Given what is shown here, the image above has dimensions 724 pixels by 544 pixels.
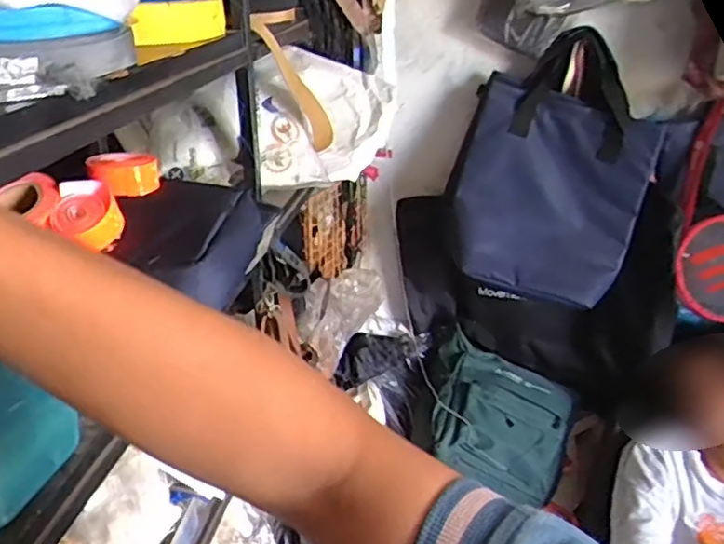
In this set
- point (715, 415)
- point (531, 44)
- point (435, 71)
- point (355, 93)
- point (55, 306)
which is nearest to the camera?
point (55, 306)

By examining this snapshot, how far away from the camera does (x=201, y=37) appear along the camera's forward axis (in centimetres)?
64.7

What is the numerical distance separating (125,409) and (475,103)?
3.650ft

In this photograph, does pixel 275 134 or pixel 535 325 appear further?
pixel 535 325

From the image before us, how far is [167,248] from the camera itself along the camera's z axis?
0.499m

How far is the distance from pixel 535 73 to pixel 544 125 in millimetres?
100

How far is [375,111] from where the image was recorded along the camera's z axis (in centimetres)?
100.6

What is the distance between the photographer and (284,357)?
27.9 centimetres

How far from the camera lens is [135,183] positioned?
1.828ft

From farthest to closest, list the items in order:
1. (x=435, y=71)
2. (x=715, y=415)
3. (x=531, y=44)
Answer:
(x=715, y=415), (x=435, y=71), (x=531, y=44)

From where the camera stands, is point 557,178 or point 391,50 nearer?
point 391,50

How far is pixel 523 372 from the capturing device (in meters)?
1.486

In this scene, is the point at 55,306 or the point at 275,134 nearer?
the point at 55,306

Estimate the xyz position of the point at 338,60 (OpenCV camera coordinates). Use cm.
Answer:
(-4.1, -36.8, 108.3)

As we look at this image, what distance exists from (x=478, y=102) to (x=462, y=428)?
0.680m

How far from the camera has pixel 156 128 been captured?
84.9 centimetres

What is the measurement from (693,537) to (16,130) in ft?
4.445

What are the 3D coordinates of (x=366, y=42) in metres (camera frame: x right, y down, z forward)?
(0.007, -0.404, 1.099)

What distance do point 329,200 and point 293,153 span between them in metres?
0.317

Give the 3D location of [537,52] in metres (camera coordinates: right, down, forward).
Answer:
(0.321, -0.401, 1.142)

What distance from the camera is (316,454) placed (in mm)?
263

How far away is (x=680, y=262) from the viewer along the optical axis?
1.221 meters

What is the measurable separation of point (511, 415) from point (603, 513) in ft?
0.987
